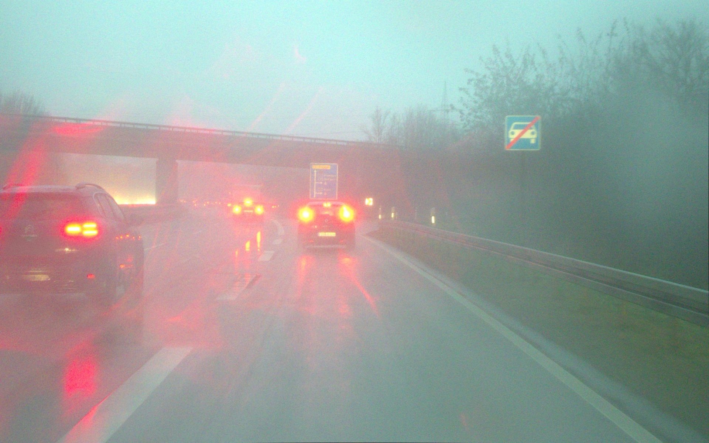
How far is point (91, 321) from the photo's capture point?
593 inches

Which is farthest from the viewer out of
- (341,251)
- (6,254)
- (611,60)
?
(341,251)

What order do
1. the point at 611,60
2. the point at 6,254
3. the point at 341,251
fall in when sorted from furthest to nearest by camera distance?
the point at 341,251
the point at 611,60
the point at 6,254

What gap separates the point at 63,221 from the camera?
49.0 feet

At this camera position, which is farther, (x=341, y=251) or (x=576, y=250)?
(x=341, y=251)

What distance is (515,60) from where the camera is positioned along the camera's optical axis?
21766mm

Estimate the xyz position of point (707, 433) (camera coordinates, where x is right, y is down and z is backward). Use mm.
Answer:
(2315, 1402, -8242)

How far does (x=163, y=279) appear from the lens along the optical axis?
1509 centimetres

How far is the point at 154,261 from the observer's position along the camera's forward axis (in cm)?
1512

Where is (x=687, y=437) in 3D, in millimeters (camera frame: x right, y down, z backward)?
(2193, 1433, -8289)

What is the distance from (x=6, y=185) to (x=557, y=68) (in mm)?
10417

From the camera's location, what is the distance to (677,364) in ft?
37.4

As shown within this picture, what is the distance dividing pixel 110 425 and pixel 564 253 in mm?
14303

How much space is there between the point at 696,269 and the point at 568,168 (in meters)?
9.84

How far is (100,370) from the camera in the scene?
15058 mm

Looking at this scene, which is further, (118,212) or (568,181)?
(568,181)

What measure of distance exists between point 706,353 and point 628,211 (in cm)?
1015

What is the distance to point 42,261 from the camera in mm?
14939

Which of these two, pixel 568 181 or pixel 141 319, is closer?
pixel 141 319

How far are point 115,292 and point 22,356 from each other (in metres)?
1.31

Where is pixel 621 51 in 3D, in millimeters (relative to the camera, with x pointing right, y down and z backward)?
(4569, -2793, -21454)

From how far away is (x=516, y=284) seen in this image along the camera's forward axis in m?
21.8

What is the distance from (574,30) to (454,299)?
503 cm
